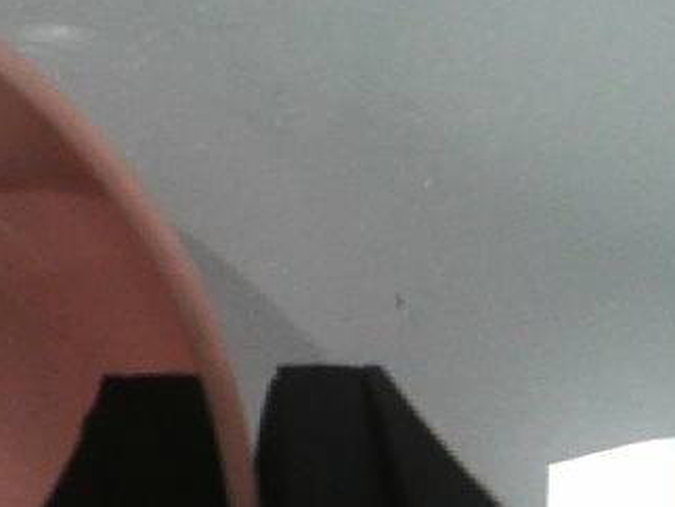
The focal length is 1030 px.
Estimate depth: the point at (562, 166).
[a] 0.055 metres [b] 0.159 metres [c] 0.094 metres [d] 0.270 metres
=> b
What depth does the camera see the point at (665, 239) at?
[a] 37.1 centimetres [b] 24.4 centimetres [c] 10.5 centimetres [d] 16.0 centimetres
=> d
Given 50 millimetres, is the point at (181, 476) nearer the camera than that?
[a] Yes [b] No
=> b
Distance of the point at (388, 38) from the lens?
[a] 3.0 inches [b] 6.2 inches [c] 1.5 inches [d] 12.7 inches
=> b
